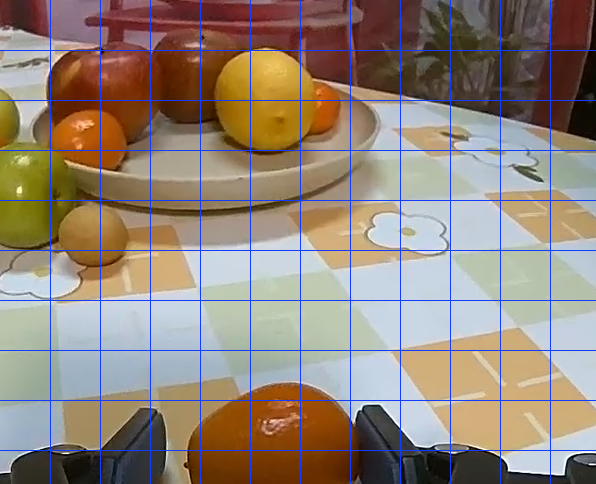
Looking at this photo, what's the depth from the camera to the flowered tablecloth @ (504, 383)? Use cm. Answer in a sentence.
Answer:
From where the picture was taken, the flowered tablecloth @ (504, 383) is about 20.2 cm away.
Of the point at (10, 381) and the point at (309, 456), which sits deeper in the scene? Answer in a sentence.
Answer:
Between the point at (10, 381) and the point at (309, 456), the greater distance from the camera belongs to the point at (10, 381).
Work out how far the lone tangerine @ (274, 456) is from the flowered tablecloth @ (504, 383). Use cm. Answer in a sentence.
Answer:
A string stretched from the lone tangerine @ (274, 456) to the flowered tablecloth @ (504, 383) would measure 10.7 cm.
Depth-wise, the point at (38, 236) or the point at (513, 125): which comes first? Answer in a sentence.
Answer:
Of the point at (38, 236) and the point at (513, 125), the one in front from the camera's view is the point at (38, 236).
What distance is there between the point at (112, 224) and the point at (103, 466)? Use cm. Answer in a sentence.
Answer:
The vector from the point at (112, 224) to the point at (103, 466) has a length of 16.0 cm.
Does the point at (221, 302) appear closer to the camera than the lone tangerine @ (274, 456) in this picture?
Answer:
no
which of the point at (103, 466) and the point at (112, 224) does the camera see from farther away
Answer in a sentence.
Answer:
Of the pair the point at (103, 466) and the point at (112, 224), the one farther out is the point at (112, 224).
